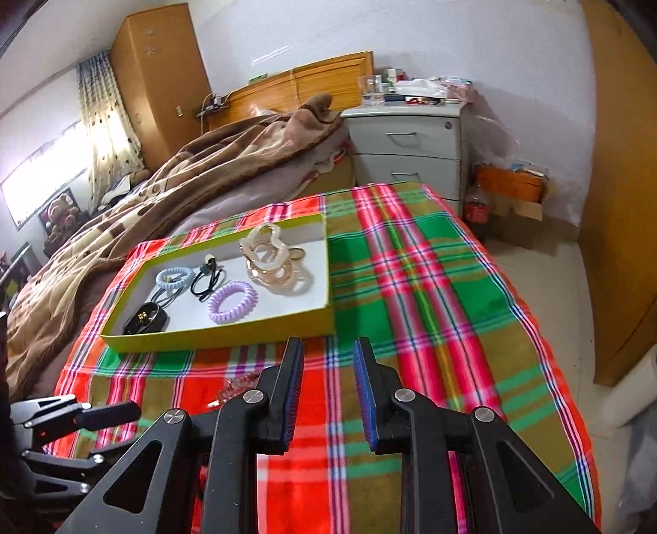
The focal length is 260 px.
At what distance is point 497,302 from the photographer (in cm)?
19.0

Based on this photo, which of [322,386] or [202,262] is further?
[202,262]

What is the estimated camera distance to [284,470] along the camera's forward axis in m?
0.13

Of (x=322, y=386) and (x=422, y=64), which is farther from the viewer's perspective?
(x=422, y=64)

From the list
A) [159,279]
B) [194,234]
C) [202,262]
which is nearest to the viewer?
[159,279]

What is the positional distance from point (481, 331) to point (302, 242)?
0.719ft

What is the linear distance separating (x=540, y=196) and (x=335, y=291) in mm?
1034

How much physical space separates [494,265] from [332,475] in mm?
228

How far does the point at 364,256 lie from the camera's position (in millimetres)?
279

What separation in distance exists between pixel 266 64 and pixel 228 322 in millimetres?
1771

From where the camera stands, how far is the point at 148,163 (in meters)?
1.92

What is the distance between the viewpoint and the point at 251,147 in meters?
1.02

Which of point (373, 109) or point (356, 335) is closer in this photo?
point (356, 335)

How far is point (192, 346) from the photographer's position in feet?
0.70

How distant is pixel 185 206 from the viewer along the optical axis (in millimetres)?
581

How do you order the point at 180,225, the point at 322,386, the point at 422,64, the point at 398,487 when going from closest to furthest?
the point at 398,487 < the point at 322,386 < the point at 180,225 < the point at 422,64

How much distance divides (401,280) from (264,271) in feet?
0.42

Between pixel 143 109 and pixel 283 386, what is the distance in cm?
238.3

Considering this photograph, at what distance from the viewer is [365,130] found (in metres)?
0.80

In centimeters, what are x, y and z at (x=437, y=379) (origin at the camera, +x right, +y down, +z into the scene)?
(7.5, 7.6, 15.7)

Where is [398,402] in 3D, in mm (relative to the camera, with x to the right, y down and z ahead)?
(22, 42, 73)

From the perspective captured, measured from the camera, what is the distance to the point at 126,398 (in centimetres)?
18.2

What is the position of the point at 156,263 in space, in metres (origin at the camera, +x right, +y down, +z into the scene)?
(-0.255, -0.008, 0.331)
